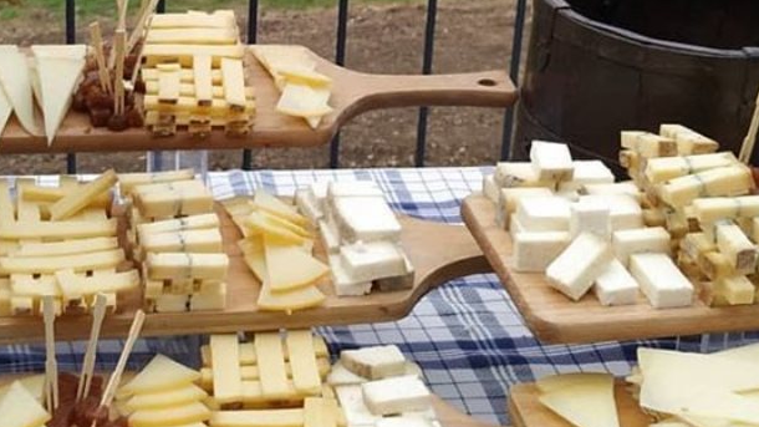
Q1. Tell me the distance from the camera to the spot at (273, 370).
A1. 160 centimetres

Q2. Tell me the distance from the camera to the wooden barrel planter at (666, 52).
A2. 175 centimetres

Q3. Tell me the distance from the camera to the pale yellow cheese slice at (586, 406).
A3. 157 centimetres

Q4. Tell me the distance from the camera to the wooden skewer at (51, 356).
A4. 154 centimetres

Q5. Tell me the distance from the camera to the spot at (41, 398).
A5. 159 centimetres

